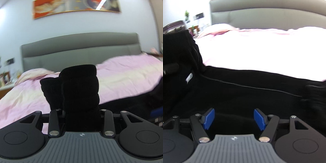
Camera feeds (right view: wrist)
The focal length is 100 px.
Say how far the pink bed cover at x=263, y=48 is from the point at x=258, y=23. [cm]
68.1
I'm trying to figure out if the point at x=255, y=5 or the pink bed cover at x=263, y=48 is closer to the camera. Which?
pink bed cover at x=263, y=48
What's the depth to the point at x=258, y=23? [cm]
100.0
Camera distance of the point at x=209, y=21? [cm]
141.4
How much further from the lens than the point at x=222, y=29 is the point at x=259, y=27? [cm]
14.3
What's the range from the camera to the point at x=241, y=3? [cm]
99.9
If you measured straight from the point at x=255, y=5 to the point at x=222, y=29 with a ruler, what would you get? [cm]
54.5
How far is the point at x=285, y=21 from where the picture was taken? [cm]
88.1
